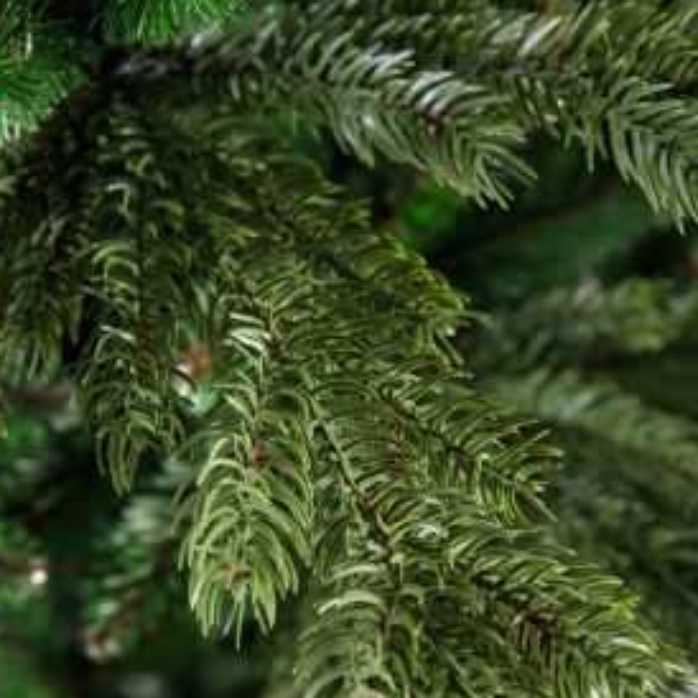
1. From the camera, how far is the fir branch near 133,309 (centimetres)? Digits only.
43.9
